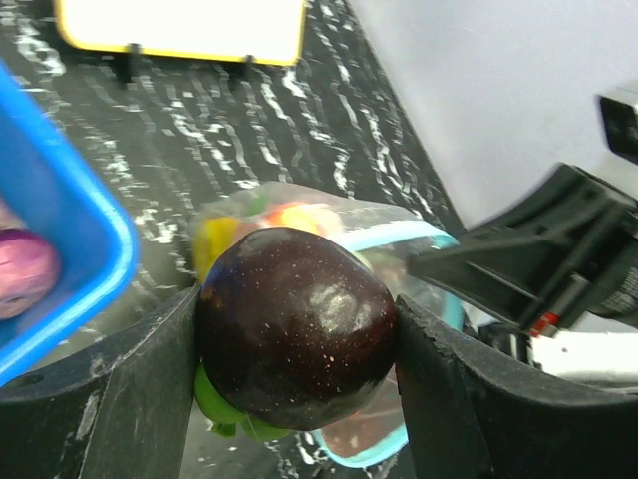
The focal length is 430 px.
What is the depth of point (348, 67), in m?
0.704
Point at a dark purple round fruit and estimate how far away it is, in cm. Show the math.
Position in the image: (296, 306)
Edge pixels: (209, 274), (377, 387)
Apparent size = √((377 − 209)² + (387 − 274)²) = 202 px
True size ≈ 5.7 cm
Depth = focal length × true size / apparent size = 430 × 5.7 / 202 = 12.1 cm
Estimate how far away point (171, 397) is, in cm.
10.9
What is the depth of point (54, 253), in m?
0.323
